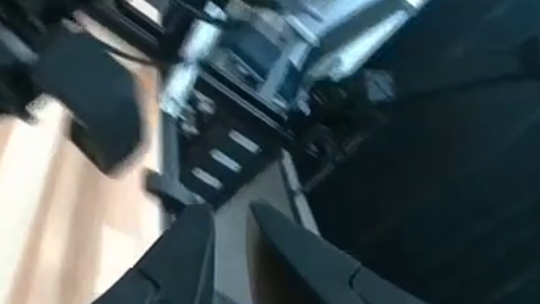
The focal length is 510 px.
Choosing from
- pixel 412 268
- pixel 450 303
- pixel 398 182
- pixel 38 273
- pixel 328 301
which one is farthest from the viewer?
pixel 398 182

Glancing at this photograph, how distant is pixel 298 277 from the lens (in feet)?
0.25

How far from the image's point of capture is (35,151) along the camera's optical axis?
0.37m

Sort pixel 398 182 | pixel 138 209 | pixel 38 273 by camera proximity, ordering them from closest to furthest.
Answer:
pixel 38 273 → pixel 138 209 → pixel 398 182

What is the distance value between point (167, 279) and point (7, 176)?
0.31 meters

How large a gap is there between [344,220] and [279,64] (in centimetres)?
86.9

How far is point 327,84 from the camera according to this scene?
0.76 m

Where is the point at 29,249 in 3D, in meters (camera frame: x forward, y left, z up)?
(0.309, 0.154, -0.063)

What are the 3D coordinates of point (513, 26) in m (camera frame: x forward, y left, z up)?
(2.337, -1.015, 0.535)

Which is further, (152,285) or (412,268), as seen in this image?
(412,268)

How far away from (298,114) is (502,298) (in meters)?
1.50

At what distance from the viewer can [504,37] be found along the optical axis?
2353mm

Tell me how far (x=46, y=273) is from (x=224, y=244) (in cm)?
185.2

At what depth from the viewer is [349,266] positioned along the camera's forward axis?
0.257 feet

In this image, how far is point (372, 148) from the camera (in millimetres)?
2673

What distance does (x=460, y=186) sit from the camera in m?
2.24

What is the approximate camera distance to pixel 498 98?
7.475ft

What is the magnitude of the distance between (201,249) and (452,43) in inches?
104.08

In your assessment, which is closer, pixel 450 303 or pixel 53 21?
pixel 53 21

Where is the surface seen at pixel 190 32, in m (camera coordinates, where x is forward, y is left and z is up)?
(0.630, 0.100, 0.149)

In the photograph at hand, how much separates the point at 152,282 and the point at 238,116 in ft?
2.18

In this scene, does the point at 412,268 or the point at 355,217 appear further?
the point at 355,217

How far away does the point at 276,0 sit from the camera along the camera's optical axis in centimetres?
20.3
